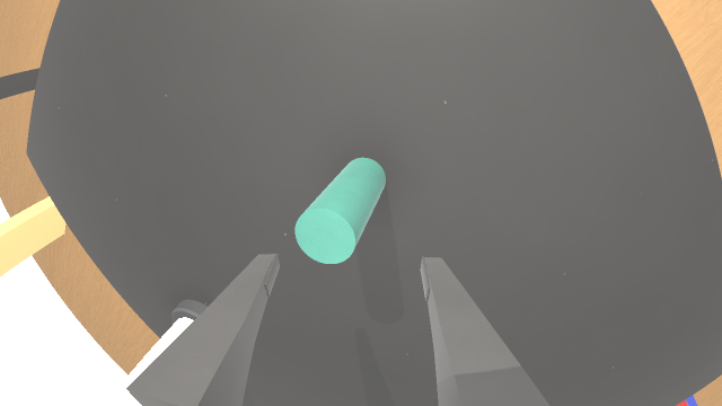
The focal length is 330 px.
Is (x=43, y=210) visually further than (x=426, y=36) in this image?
Yes

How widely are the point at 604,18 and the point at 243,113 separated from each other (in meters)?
0.272

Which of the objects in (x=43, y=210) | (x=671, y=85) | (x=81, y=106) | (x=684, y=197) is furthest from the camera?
(x=43, y=210)

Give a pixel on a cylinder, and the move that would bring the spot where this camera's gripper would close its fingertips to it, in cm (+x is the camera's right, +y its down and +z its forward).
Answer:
(341, 212), offset (-0.4, -2.4, 0.1)

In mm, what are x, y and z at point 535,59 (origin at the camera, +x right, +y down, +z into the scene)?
(111, -92, 176)

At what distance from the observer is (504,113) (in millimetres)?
195

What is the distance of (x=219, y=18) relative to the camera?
211mm

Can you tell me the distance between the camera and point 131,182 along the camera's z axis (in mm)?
304

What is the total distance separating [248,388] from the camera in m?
0.413

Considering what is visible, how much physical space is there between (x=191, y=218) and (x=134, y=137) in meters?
0.106

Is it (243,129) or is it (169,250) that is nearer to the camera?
(243,129)

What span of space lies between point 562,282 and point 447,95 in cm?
17.8

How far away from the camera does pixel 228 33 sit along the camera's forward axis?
8.47 inches

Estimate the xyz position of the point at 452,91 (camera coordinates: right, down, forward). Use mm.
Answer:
(59, -72, 199)

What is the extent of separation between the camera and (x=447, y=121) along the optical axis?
0.680 feet

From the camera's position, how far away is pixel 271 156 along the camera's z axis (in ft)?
0.816

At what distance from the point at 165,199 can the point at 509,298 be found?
341 mm

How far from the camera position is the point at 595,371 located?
0.262 metres
